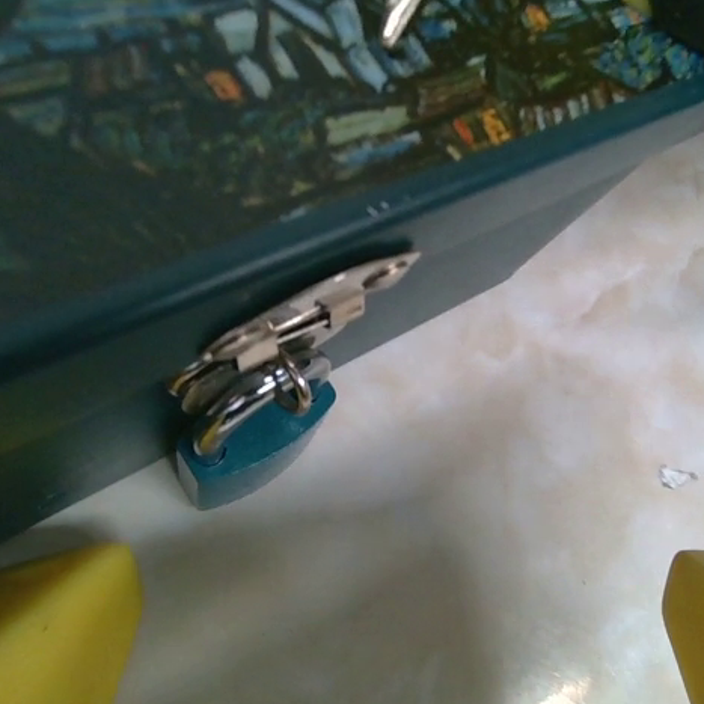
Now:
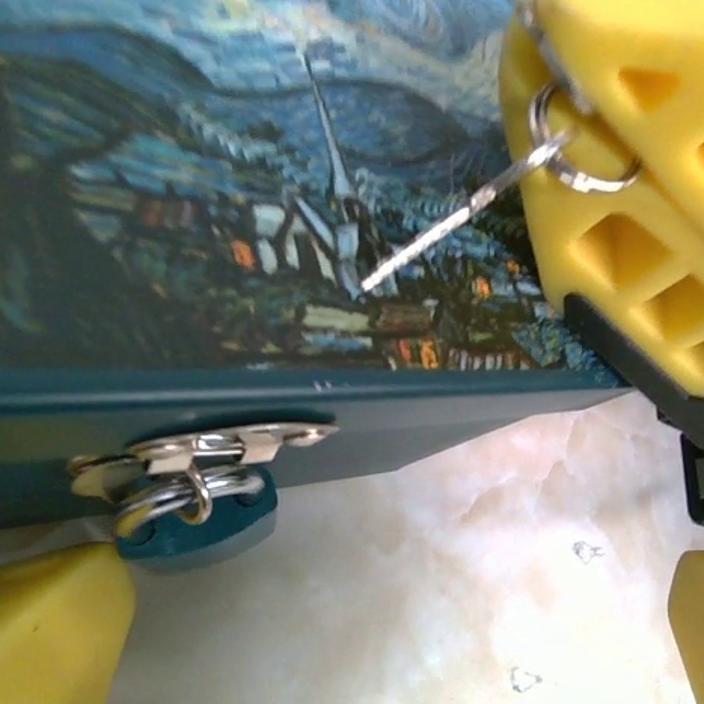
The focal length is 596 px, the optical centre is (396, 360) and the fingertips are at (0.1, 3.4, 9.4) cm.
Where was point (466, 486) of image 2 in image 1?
[583, 284]
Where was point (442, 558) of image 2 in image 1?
[563, 359]
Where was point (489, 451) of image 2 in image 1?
[605, 245]
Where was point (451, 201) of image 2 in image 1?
out of view
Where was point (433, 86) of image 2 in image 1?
out of view
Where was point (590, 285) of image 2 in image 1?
out of view
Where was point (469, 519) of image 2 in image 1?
[591, 318]
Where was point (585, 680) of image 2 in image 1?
out of view
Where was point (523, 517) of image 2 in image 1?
[659, 312]
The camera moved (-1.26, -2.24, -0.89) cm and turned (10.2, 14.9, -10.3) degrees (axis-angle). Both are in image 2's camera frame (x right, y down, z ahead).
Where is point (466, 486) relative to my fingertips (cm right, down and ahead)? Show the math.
In image 1: (583, 284)
Lens distortion: small
With the camera's turn undone = (583, 284) rotated by (-10.2, -14.9, 10.3) degrees = (423, 411)
Parallax in y = 411 - 486 = -75 px
Pixels from centre = 411 - 360 = 51 px
Depth = (focal length * move down - pixels from centre * move ahead) / parallax = (596 * (-2.24) - 51 * (-0.89)) / (-75) = (-1335.04 - (-45.39)) / (-75) = -1289.65 / (-75) = 17.2 cm
Right of the camera = (x - centre x) * depth / focal length = (466 - 396) * 17.2 / 596 = 2.0 cm
Down from the camera = (y - centre y) * depth / focal length = (486 - 360) * 17.2 / 596 = 3.6 cm
Offset = (right, down, depth) - fingertips = (2.0, 3.6, 17.2) - (0.1, 3.4, 9.4) = (1.9, 0.2, 7.8) cm
Between the fingers? no
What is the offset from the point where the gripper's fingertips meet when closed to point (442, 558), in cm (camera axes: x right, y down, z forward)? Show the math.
In image 1: (563, 359)
Lens distortion: small
With the camera's turn undone = (563, 359) rotated by (-10.2, -14.9, 10.3) degrees = (394, 480)
Parallax in y = 480 - 558 = -78 px
Pixels from centre = 480 - 360 = 120 px
Depth = (focal length * move down - pixels from centre * move ahead) / parallax = (596 * (-2.24) - 120 * (-0.89)) / (-78) = (-1335.04 - (-106.8)) / (-78) = -1228.24 / (-78) = 15.7 cm
Right of the camera = (x - centre x) * depth / focal length = (442 - 396) * 15.7 / 596 = 1.2 cm
Down from the camera = (y - centre y) * depth / focal length = (558 - 360) * 15.7 / 596 = 5.2 cm
Offset = (right, down, depth) - fingertips = (1.2, 5.2, 15.7) - (0.1, 3.4, 9.4) = (1.1, 1.8, 6.3) cm
Between the fingers? no
